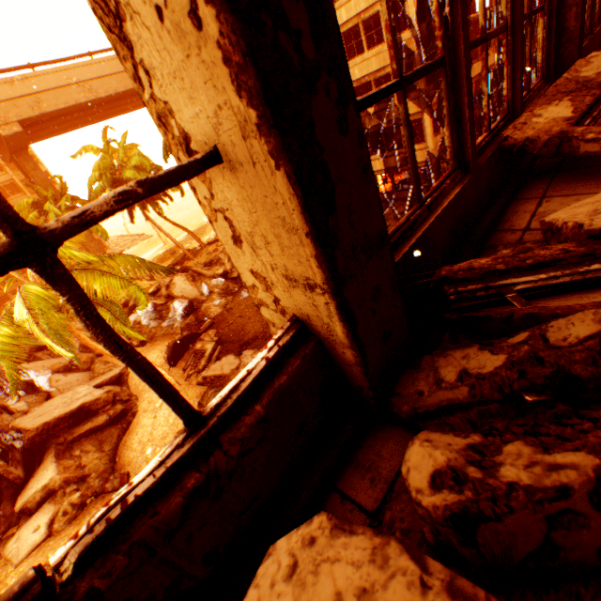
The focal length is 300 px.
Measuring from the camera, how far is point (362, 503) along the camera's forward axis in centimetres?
119

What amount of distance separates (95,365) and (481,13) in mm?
20617

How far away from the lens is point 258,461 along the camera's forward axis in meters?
1.15

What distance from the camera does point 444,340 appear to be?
1413mm

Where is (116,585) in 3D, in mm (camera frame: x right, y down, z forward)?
(-510, 792, 835)

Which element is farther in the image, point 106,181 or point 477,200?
point 106,181

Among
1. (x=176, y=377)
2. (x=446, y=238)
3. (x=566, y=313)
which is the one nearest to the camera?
(x=566, y=313)

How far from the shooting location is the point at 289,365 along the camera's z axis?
4.04 ft

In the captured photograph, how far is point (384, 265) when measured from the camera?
1239 millimetres

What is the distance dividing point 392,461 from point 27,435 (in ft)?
50.0

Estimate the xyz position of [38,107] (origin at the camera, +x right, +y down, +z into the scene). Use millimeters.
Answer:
(-23213, -17128, 26672)

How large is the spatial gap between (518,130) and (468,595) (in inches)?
128

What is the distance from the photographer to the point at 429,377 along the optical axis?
1228 millimetres

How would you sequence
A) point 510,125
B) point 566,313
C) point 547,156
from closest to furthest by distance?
point 566,313 < point 547,156 < point 510,125

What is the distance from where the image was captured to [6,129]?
25.6m

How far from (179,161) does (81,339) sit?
1139 cm

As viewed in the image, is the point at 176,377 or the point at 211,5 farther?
the point at 176,377

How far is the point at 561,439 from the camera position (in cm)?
82

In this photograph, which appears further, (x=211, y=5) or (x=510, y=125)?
(x=510, y=125)

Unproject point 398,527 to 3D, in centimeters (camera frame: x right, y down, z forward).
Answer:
(34, 78, 103)

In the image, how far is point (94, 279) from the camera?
28.2ft

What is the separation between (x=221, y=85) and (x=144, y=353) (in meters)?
19.2

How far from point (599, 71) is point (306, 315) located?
12.8 feet
